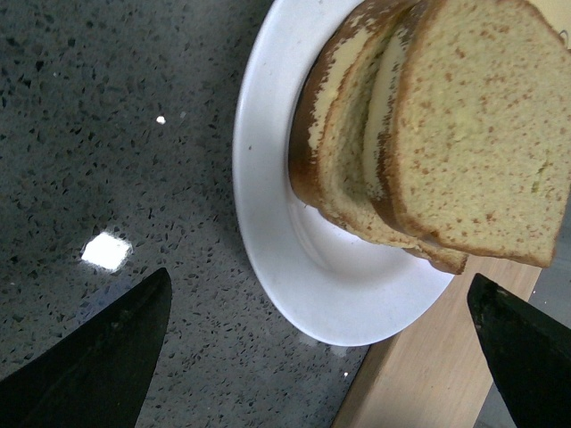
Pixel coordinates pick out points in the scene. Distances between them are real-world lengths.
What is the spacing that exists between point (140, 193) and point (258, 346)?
97 millimetres

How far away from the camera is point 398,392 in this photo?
10.05 inches

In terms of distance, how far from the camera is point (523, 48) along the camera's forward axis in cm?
14.6

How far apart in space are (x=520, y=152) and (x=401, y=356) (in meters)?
0.16

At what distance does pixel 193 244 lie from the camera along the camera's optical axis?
5.74 inches

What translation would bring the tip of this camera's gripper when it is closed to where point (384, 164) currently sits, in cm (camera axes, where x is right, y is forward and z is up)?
(2.5, 2.5, 3.8)

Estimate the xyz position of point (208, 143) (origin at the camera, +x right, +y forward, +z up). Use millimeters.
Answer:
(-30, 140, 30)

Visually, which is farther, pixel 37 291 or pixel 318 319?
pixel 318 319

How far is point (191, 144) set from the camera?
13.6cm

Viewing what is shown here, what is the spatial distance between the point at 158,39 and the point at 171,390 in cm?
14.0

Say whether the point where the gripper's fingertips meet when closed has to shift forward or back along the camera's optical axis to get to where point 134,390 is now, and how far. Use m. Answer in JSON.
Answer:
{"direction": "back", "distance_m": 0.021}

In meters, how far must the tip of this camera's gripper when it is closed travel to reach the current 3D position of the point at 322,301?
0.06

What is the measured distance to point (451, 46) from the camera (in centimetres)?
12.9

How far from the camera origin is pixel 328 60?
0.14 m

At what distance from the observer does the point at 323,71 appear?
139mm

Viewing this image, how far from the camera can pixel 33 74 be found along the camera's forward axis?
10.3 centimetres

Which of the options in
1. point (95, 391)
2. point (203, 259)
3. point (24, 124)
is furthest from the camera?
point (203, 259)

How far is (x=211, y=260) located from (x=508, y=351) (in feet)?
0.36

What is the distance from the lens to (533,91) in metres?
0.15

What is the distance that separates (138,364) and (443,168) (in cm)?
12.1

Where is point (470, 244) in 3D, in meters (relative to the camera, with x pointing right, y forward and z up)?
(0.080, 0.152, -0.011)

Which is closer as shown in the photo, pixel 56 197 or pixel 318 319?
pixel 56 197

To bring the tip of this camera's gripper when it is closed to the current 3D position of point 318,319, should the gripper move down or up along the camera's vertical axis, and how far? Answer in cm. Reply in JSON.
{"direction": "down", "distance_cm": 2.6}

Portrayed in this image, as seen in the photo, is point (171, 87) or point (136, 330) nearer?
point (136, 330)

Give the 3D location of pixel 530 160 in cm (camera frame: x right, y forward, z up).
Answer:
(11.3, 16.3, 2.7)

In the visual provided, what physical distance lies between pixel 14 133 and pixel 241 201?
69mm

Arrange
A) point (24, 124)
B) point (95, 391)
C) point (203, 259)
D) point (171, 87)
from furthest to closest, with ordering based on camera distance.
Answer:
point (203, 259)
point (171, 87)
point (24, 124)
point (95, 391)
